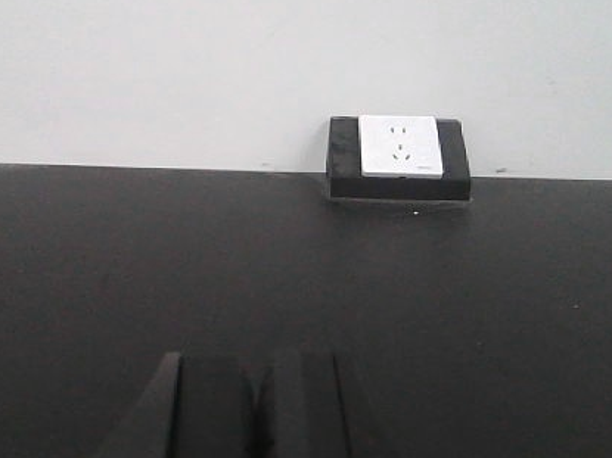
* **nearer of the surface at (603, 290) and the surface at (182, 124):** the surface at (603, 290)
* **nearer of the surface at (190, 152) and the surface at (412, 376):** the surface at (412, 376)
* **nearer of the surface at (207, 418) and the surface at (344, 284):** the surface at (207, 418)
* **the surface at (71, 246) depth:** 62.2 cm
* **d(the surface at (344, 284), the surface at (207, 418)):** 48.3 cm
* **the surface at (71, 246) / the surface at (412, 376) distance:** 32.0 cm
